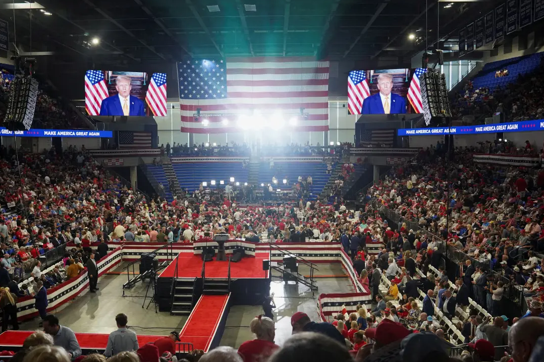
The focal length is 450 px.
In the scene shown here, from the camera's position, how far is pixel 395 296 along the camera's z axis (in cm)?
1292

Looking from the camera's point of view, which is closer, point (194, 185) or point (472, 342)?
point (472, 342)

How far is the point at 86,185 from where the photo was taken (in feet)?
84.8

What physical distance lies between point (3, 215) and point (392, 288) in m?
14.9

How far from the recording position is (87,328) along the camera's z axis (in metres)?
12.2

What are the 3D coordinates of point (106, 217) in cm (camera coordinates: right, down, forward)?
(-818, 178, 2225)

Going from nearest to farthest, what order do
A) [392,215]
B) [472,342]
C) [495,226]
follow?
[472,342] → [495,226] → [392,215]

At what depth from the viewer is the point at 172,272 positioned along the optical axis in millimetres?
14998

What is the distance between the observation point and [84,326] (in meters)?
12.4

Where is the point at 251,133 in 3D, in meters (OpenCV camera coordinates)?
(-1.88, -4.39, 41.55)

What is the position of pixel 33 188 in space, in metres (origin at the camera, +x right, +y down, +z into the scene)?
(-11.65, 0.38, 21.92)

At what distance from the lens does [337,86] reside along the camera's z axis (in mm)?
37754

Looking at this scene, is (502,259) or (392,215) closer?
(502,259)

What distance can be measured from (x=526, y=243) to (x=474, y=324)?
5.42 m

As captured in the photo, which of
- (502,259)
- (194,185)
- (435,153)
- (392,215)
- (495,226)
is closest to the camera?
(502,259)

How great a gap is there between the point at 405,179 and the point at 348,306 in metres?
15.8

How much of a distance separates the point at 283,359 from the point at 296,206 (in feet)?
91.8

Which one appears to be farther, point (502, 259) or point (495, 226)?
point (495, 226)

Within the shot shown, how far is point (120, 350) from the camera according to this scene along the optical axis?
5.77 meters

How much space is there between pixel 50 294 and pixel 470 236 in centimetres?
1373

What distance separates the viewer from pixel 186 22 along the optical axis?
23.8 m

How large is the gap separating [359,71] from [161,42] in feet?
42.2

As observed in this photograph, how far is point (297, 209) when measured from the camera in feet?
86.5
